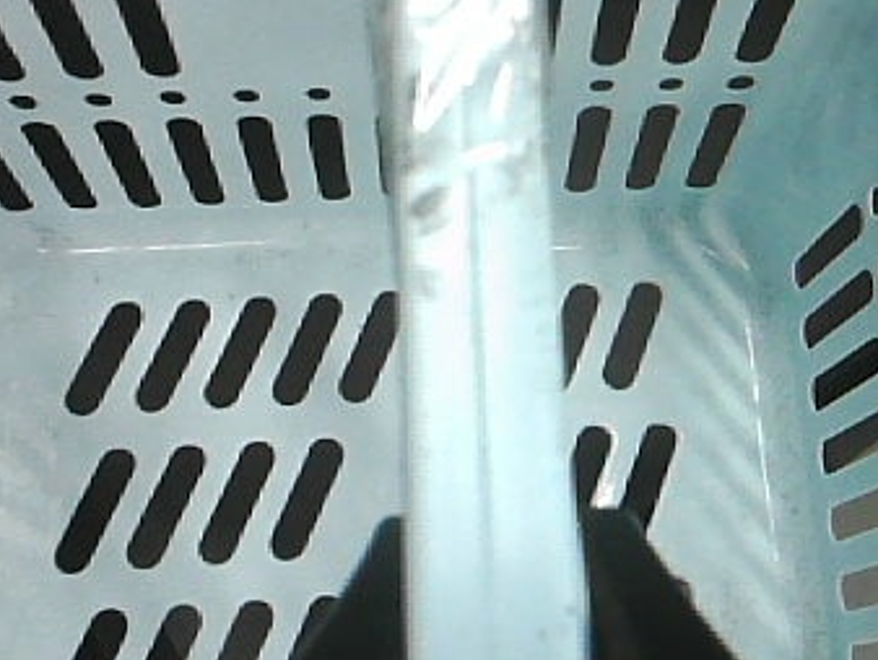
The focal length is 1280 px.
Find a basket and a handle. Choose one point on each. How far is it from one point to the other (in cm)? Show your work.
Basket: at (53, 391), depth ≈ 34.0 cm
Handle: at (497, 585), depth ≈ 8.8 cm
Offset across the image ≈ 11.8 cm
Depth offset = 34.0 - 8.8 = 25.2 cm
Distance = √(offset across the image² + depth offset²) = √(11.8² + 25.2²) = 27.8 cm
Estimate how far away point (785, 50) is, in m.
0.273
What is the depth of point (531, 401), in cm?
9.3
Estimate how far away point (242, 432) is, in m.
0.345
